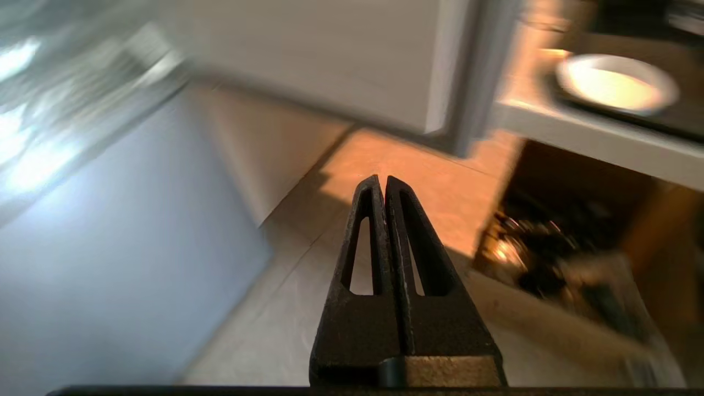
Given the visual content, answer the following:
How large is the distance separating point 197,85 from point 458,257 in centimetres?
94.0

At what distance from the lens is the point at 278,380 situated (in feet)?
3.25

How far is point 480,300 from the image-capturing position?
3.459ft

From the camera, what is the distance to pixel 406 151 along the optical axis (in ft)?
4.88

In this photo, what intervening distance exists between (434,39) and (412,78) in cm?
4.8

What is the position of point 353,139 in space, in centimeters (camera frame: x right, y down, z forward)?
(0.1, -26.1, 155.1)

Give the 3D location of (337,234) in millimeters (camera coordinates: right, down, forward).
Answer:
(-54, 123, 1268)

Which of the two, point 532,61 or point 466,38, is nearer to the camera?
point 466,38

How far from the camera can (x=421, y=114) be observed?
37.8 cm

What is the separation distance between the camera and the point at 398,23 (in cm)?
32.5

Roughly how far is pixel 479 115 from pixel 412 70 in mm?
82

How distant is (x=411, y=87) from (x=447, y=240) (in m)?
0.96

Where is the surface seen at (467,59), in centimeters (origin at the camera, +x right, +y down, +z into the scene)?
(10.4, -12.8, 32.1)

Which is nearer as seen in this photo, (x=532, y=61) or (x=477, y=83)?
(x=477, y=83)

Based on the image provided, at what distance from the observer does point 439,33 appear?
0.31m

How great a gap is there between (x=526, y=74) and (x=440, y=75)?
0.620 ft

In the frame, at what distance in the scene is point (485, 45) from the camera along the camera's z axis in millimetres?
303

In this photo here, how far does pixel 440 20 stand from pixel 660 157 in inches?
11.09

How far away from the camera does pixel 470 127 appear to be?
1.210ft

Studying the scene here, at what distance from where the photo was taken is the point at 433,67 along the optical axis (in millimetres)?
335
